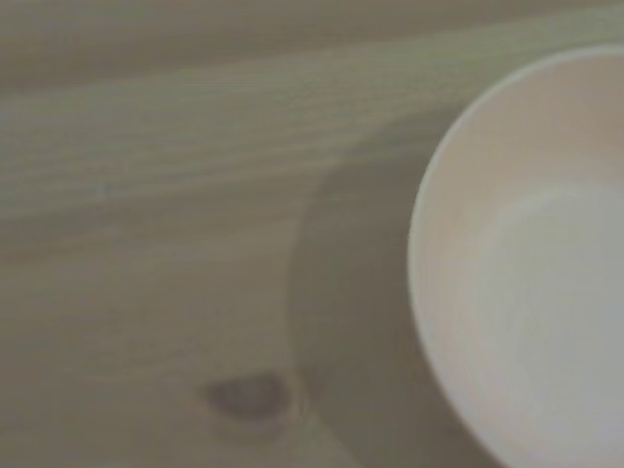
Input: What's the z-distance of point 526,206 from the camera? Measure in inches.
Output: Looking through the camera, point 526,206 is about 11.8in away.
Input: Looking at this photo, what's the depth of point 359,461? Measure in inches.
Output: From the viewpoint of this photo, point 359,461 is 10.9in away.
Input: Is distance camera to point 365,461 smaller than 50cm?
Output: yep
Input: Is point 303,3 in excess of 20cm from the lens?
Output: yep
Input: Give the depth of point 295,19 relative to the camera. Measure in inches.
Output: The depth of point 295,19 is 12.9in.
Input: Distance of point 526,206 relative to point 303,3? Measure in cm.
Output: The distance from point 303,3 to point 526,206 is 11.1cm.
